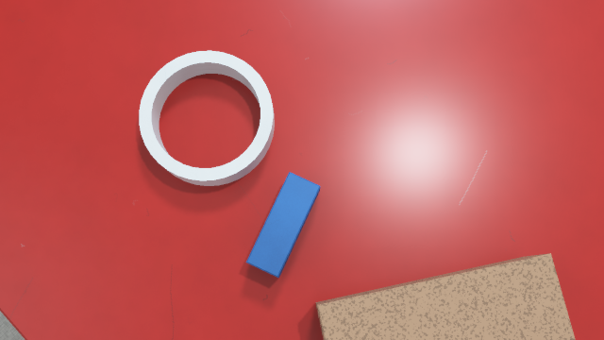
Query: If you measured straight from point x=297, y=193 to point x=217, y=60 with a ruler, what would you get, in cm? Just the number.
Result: 11.0
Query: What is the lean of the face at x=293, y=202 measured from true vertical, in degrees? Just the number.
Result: 90
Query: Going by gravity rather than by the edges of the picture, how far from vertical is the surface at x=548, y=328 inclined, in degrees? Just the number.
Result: 90
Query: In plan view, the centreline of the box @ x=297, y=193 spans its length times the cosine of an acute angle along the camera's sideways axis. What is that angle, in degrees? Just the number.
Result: 65
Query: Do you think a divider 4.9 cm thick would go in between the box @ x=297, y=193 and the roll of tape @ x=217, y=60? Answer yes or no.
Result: no
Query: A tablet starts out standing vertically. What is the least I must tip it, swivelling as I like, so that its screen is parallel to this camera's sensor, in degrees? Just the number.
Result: 80
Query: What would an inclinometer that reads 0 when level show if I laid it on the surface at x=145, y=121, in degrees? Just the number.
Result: 0
